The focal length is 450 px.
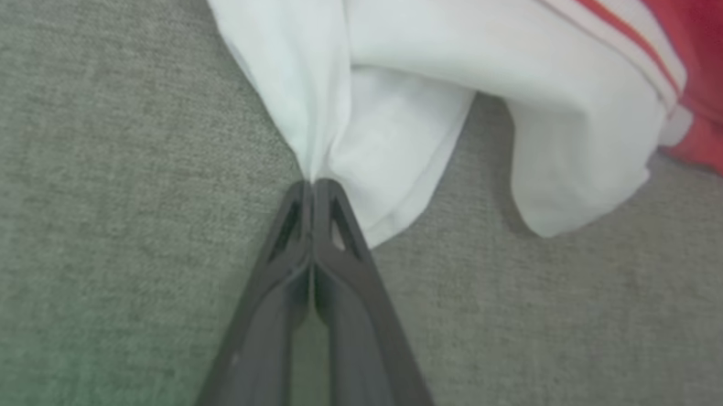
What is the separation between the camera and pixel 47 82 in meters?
0.090

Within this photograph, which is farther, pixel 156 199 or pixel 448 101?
pixel 448 101

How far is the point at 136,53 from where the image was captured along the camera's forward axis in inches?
3.92

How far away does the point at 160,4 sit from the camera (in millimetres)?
105

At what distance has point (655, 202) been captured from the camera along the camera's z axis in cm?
14.4

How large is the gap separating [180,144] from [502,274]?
3.37 inches

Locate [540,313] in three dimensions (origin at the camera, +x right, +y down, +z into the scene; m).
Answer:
(0.045, 0.028, 0.119)

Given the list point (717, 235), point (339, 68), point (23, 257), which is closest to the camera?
point (23, 257)

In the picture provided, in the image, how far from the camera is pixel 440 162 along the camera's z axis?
11.9 cm

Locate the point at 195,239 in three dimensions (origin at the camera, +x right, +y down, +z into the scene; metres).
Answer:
(-0.036, 0.008, 0.094)

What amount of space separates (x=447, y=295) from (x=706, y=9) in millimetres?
103

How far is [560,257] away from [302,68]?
0.084m

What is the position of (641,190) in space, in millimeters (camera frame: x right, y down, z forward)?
(84, -4, 143)

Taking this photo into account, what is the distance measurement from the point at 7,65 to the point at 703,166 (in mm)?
205

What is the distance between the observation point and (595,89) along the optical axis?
0.344 ft

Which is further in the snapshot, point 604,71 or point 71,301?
point 604,71

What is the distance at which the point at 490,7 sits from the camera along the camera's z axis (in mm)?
108

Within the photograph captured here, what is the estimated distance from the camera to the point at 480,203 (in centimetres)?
12.1

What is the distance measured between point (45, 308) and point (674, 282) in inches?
6.41

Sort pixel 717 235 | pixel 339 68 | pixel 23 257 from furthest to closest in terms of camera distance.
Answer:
pixel 717 235, pixel 339 68, pixel 23 257

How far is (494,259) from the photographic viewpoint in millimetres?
118

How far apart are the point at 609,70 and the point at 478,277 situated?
58 millimetres

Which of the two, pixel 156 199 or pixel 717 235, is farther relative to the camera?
pixel 717 235
